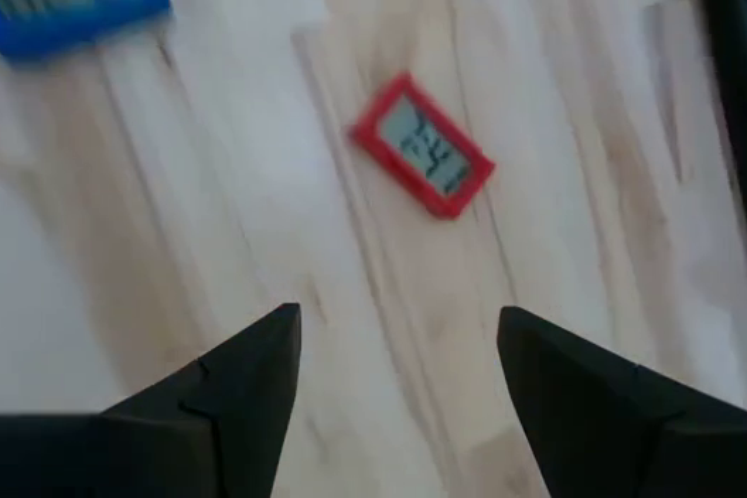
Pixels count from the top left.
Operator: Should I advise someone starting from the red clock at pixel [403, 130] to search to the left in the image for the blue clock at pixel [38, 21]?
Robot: yes
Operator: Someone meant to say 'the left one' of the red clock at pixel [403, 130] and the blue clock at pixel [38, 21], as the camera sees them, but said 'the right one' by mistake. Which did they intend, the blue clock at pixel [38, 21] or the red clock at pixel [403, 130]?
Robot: the blue clock
